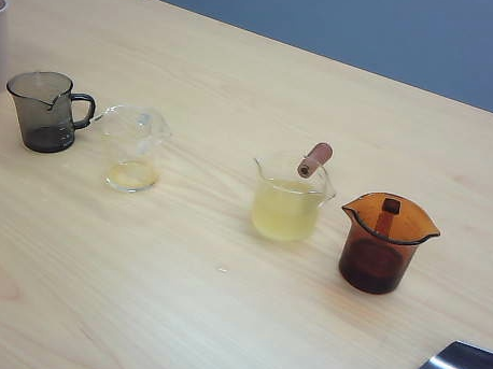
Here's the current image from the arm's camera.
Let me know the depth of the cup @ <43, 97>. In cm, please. Roughly 49.0 centimetres from the viewpoint.
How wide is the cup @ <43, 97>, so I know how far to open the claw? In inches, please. 2.9 inches, roughly.
